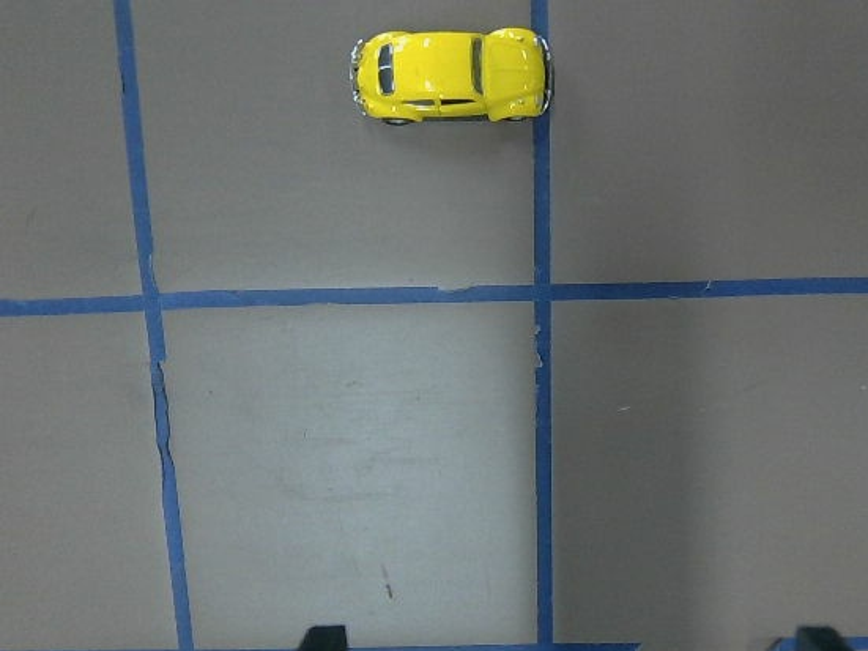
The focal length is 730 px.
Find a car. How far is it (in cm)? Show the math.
Position in the image: (451, 76)
Opposite edges: (352, 80), (550, 73)
Apparent size = sqrt((550 - 352)**2 + (80 - 73)**2) = 198 px
Physical size ~ 11.3 cm
Distance = focal length * physical size / apparent size = 730 * 11.3 / 198 = 41.7 cm
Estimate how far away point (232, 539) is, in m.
0.482
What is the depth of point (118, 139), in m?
0.437
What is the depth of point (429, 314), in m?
0.456
